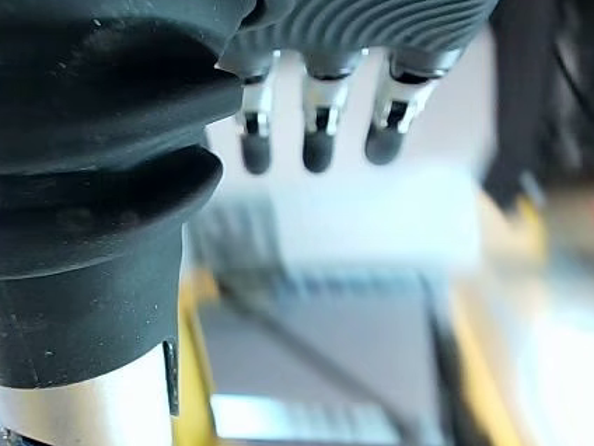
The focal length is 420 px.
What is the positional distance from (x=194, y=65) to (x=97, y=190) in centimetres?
2.2

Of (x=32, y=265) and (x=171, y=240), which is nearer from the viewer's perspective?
(x=32, y=265)

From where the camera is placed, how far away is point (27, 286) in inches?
2.37

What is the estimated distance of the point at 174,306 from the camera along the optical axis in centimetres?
8.4

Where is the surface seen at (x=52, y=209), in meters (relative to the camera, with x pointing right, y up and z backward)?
(-0.033, 0.002, -0.055)

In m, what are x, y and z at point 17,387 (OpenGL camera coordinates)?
(-0.048, -0.028, -0.069)

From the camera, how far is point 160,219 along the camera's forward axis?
6.1 centimetres

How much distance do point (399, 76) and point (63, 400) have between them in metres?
0.13

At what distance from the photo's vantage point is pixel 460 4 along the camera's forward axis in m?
0.09

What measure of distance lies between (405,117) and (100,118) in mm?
141

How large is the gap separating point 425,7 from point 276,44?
0.103ft

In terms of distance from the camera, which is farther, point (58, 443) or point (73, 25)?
point (58, 443)

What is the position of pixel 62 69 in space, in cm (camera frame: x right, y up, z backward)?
(-2.7, 1.7, -4.6)

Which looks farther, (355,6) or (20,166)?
(355,6)

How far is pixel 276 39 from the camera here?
9.3 centimetres

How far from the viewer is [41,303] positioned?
0.06m

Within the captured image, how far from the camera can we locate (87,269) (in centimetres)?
6.2

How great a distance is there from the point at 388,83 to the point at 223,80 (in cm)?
10.2

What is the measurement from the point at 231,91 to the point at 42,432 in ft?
0.22

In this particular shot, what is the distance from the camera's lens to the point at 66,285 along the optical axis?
62mm

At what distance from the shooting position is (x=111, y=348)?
71mm
